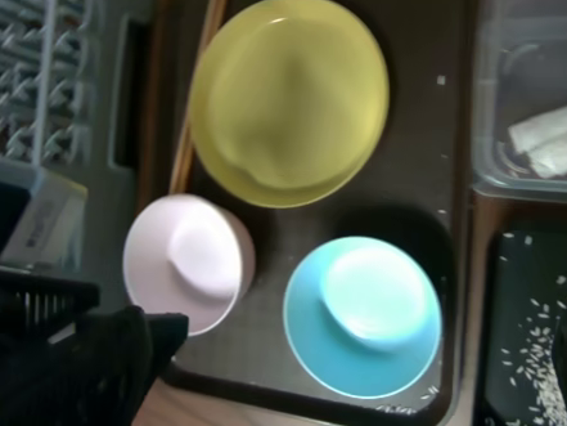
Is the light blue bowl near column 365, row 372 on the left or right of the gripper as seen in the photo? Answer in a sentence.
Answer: The side of the gripper that the light blue bowl near column 365, row 372 is on is the right.
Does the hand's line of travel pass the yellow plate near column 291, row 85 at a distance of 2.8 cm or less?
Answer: no
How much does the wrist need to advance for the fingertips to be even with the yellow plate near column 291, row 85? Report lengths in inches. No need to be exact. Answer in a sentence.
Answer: Projected onto the approach axis, the distance from the fingertips to the yellow plate near column 291, row 85 comes to 12 in.
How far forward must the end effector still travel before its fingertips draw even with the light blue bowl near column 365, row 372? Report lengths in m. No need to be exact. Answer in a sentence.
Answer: The light blue bowl near column 365, row 372 lies ahead of the gripper tips, along the gripper axis, by 0.17 m.
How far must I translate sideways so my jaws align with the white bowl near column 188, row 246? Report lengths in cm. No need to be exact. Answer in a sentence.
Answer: The lateral move that lines the hand up with the white bowl near column 188, row 246 is 15 cm to the left.
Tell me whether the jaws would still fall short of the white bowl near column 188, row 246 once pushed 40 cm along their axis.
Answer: no
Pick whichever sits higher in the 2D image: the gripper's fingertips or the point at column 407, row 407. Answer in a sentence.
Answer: The gripper's fingertips are higher in the 2D image.
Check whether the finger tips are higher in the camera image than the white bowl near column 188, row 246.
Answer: No.
